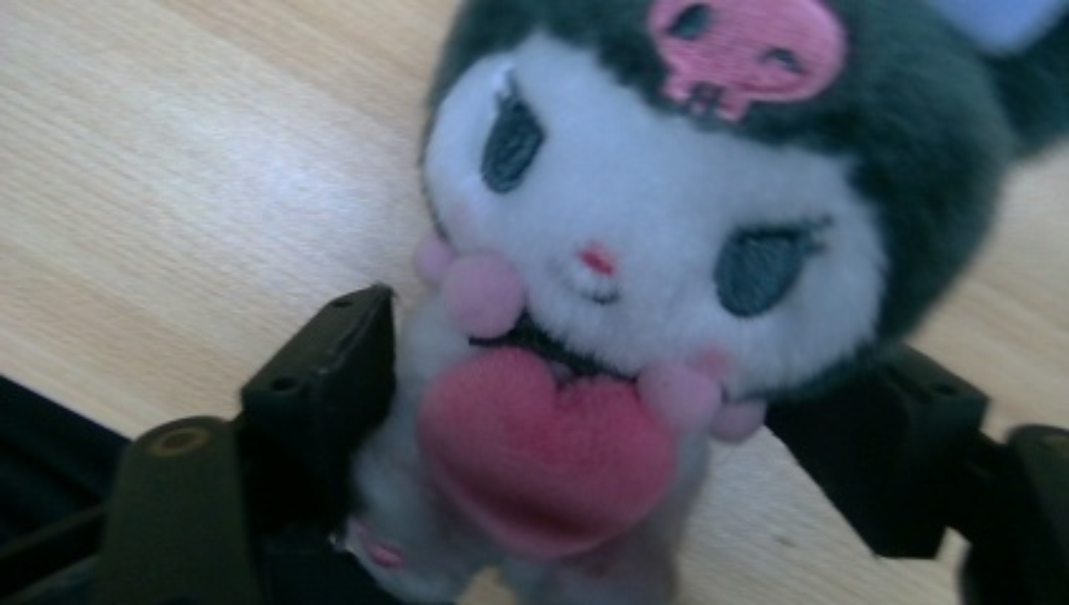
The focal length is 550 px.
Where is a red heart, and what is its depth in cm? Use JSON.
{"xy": [548, 447], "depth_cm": 5.5}
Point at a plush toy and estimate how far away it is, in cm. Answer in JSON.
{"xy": [656, 253], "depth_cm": 5.1}
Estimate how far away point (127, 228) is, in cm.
11.4
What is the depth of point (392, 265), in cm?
11.1
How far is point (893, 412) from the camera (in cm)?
6.2
